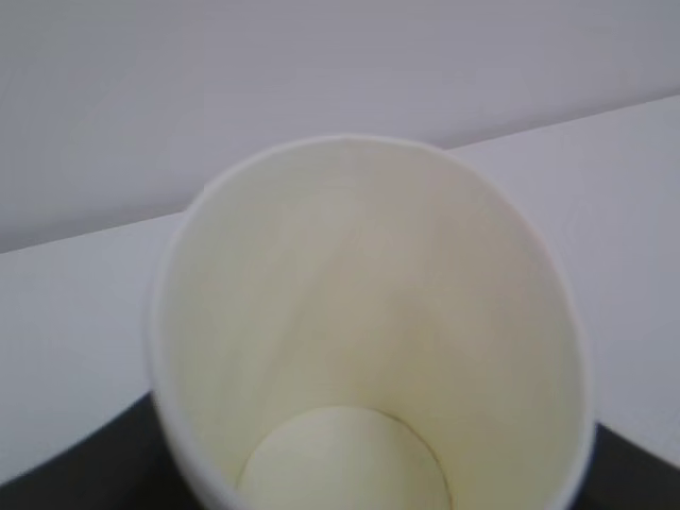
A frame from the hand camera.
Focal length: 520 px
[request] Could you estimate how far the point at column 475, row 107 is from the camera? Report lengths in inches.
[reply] 18.1in
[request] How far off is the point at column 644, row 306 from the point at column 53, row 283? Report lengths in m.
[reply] 0.343m
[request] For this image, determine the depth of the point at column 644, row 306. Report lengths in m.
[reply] 0.297m
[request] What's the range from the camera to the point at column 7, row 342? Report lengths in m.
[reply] 0.277m
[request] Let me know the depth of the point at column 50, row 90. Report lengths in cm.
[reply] 30.9cm
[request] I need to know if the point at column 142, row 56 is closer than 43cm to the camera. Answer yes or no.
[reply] yes
